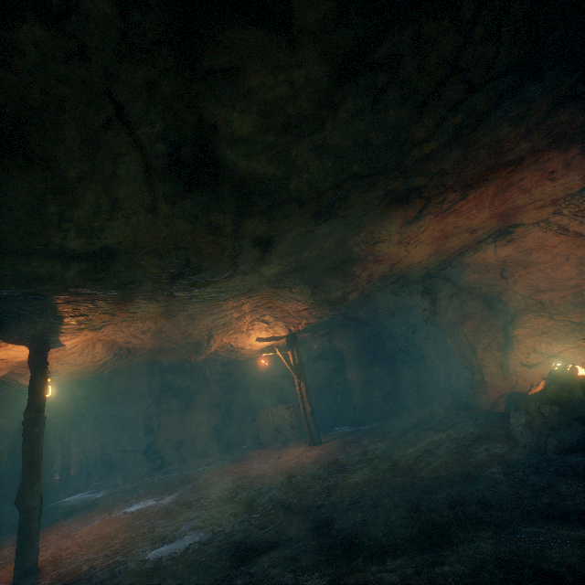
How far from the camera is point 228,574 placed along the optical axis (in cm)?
400

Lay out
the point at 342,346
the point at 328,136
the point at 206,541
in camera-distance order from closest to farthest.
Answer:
1. the point at 328,136
2. the point at 206,541
3. the point at 342,346

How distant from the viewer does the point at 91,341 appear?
32.9ft

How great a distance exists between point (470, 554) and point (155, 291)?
633 centimetres

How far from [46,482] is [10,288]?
48.7 ft

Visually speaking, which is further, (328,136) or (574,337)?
(574,337)

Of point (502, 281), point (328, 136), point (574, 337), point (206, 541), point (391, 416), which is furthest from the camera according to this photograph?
point (391, 416)

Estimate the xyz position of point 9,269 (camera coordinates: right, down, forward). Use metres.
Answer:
(-3.98, -0.33, 4.11)

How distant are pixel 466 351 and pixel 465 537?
8.75 metres

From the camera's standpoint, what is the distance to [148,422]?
64.0 feet

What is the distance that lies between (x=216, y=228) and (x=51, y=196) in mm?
1959

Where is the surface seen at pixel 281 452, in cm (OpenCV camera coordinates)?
(-47, 655, 1195)

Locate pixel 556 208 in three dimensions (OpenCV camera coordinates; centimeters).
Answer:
(661, -210, 734)

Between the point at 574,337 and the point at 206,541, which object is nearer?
the point at 206,541

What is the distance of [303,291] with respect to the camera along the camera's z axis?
867 cm

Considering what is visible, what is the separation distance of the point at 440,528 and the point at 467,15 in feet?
19.0

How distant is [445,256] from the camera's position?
31.8 ft

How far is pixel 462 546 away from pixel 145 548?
554 centimetres

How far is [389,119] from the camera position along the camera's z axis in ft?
11.8

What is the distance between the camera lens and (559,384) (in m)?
6.20

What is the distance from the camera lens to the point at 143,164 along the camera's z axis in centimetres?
329

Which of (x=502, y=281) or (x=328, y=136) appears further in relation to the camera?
(x=502, y=281)

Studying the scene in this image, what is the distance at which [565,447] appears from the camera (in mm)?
5199
